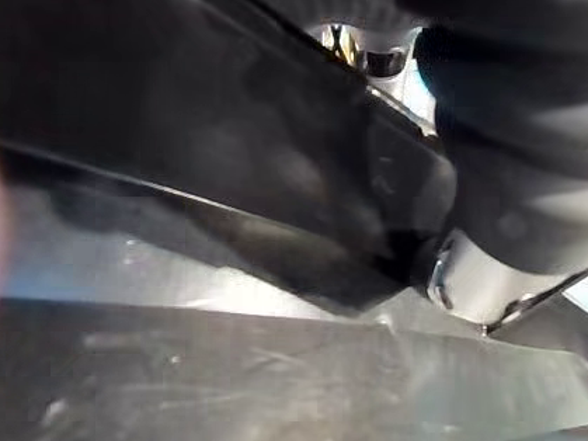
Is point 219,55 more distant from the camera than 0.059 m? yes
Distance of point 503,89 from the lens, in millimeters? Somewhere near 59 mm.
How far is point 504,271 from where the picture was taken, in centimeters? 9.5 cm from the camera.
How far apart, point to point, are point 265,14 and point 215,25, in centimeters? ~1.1 cm
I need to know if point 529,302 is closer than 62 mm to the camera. no
